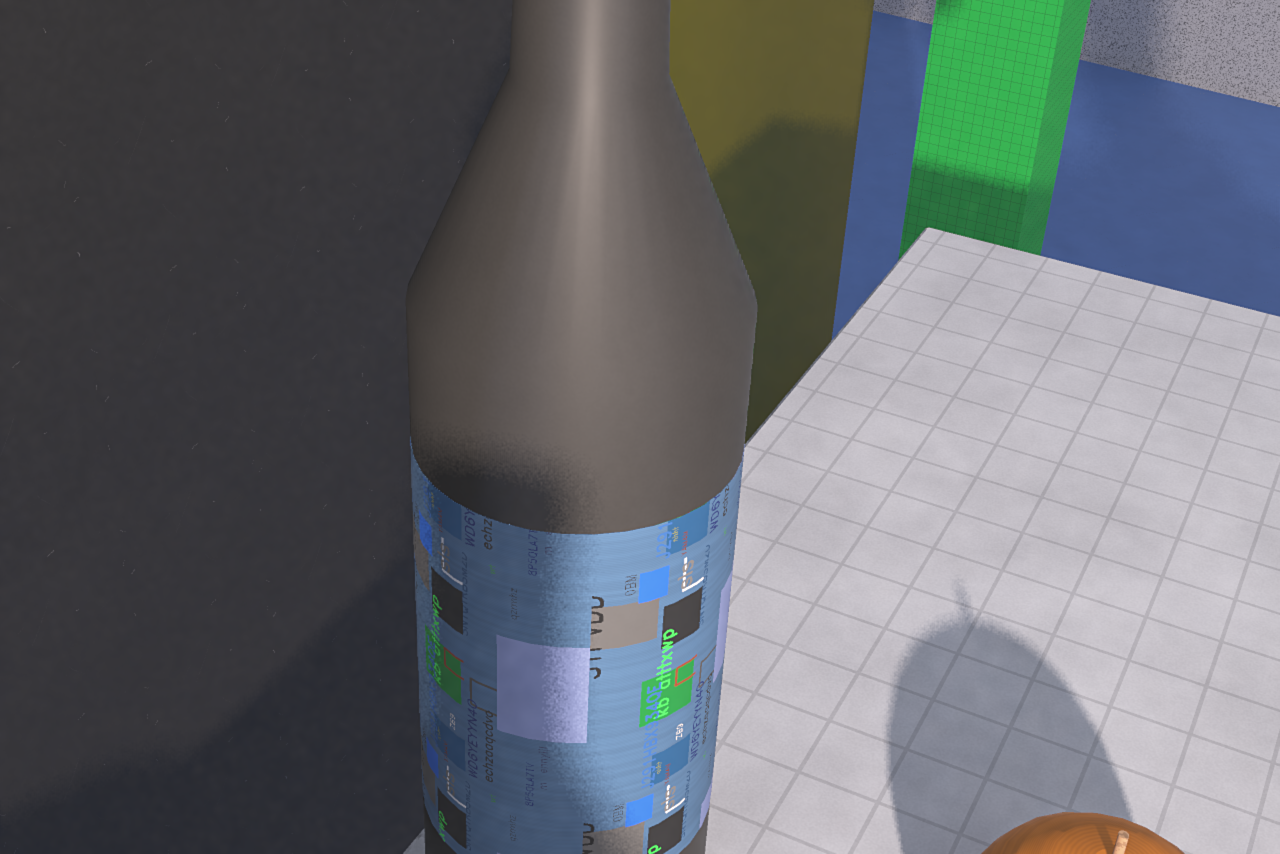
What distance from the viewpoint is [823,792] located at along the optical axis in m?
0.503

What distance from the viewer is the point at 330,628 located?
81.9 centimetres

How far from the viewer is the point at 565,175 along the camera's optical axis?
1.076 ft

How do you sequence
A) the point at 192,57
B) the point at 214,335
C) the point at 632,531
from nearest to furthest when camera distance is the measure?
the point at 632,531 → the point at 192,57 → the point at 214,335

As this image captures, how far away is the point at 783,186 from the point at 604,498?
5.147 feet

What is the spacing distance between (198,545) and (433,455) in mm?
366

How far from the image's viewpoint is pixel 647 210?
332 mm

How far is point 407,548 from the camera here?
868 mm

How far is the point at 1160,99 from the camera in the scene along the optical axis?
304.3cm

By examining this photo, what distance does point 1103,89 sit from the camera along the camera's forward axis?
3070mm

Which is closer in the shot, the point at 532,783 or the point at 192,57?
the point at 532,783

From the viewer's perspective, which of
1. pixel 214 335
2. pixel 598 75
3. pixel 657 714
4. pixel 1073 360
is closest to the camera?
pixel 598 75

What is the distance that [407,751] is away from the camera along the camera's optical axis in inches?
36.92

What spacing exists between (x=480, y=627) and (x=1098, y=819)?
16.2 centimetres

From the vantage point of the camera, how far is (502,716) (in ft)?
1.271

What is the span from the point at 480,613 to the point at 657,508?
49 mm

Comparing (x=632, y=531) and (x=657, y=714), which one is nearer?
(x=632, y=531)

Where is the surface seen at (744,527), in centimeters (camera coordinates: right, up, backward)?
(3.8, -3.6, -61.0)

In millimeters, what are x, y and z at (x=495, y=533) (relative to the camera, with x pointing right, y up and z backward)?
(-31, -23, -359)

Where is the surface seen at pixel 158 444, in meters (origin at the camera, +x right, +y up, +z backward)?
(-0.186, -0.007, -0.655)

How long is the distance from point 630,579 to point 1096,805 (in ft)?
0.693

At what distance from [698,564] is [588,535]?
0.032 m

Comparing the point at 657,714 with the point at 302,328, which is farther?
the point at 302,328
